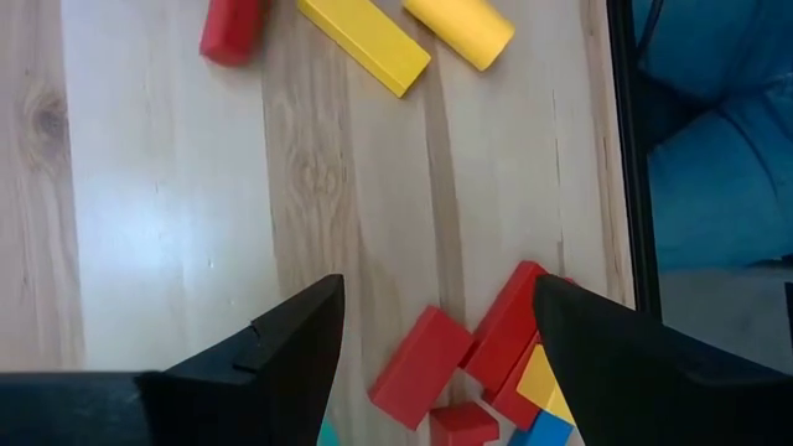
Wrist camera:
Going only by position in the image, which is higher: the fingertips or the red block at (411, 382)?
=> the fingertips
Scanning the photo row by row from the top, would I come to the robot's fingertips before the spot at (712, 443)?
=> yes
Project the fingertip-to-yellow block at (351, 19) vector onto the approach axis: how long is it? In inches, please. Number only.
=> 5.4
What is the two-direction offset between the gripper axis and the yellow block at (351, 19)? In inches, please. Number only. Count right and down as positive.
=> -1.4, -3.4
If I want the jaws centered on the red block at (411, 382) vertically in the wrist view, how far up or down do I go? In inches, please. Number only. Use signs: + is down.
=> 3.7
